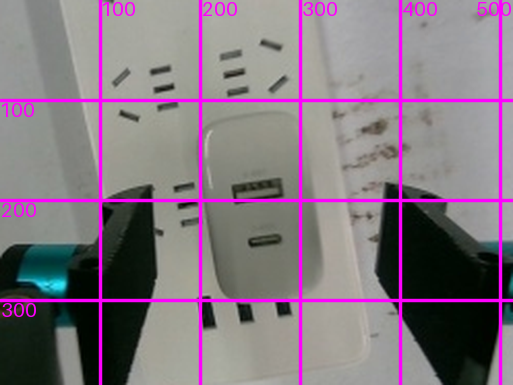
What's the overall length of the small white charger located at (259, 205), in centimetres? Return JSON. {"answer_cm": 6.8}
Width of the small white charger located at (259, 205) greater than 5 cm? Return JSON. {"answer": false}
